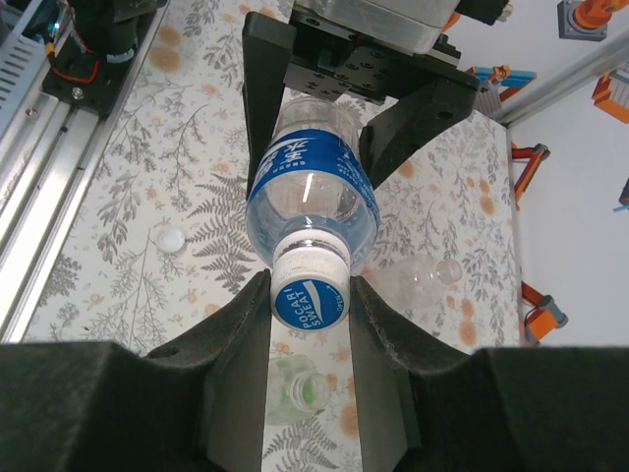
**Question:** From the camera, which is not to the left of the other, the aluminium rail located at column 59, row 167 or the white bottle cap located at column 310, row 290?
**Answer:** the white bottle cap

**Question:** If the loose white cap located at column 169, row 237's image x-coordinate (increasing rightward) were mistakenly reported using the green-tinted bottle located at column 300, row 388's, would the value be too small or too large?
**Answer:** too large

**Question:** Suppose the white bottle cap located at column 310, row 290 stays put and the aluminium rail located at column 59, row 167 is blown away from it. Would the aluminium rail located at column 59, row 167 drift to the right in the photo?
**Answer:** no

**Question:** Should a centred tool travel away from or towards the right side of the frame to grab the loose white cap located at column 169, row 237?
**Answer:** away from

